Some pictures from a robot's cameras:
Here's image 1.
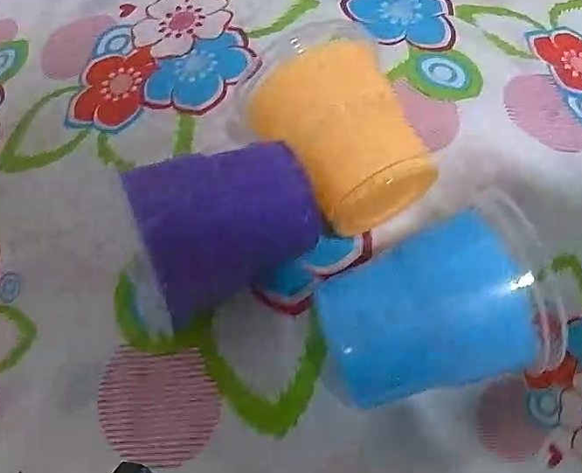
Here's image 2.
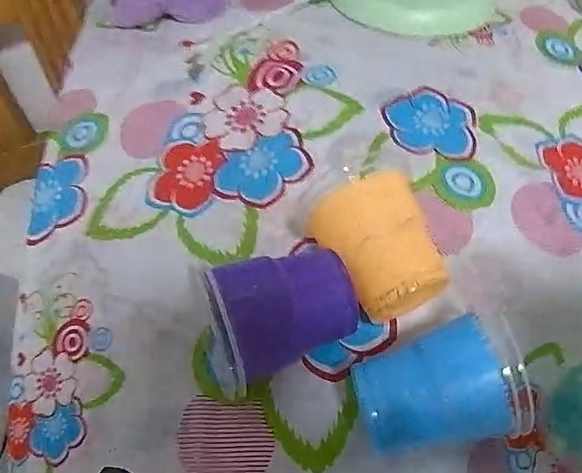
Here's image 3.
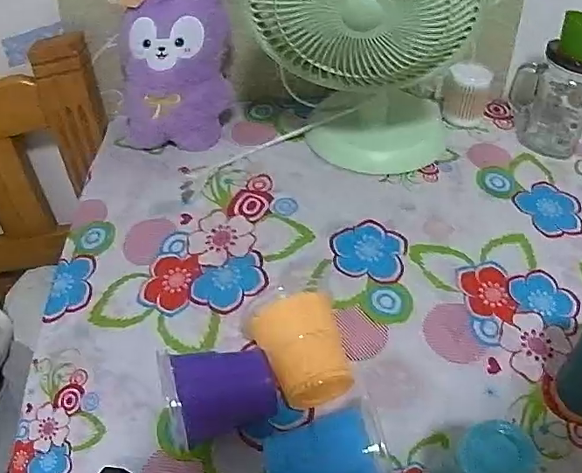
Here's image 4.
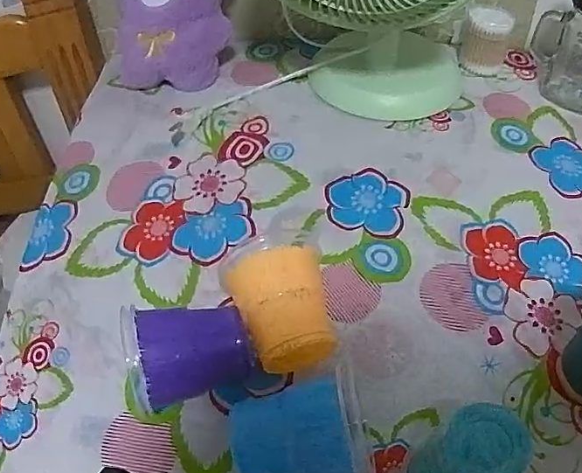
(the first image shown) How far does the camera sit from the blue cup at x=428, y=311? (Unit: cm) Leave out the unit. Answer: 17.4
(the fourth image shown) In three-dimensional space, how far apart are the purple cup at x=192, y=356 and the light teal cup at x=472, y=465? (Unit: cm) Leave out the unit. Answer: 18.1
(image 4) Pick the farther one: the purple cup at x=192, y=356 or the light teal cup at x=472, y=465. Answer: purple cup
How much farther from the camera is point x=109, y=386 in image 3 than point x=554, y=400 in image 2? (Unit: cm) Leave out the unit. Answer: 15.7
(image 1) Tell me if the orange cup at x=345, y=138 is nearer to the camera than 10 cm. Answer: nope
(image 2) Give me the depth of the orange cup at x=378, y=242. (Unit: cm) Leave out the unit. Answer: 29.0
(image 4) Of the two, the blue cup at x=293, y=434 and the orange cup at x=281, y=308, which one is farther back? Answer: orange cup
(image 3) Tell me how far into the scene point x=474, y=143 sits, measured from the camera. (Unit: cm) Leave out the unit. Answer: 64.3
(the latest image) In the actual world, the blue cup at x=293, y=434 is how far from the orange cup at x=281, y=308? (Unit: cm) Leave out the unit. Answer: 8.9
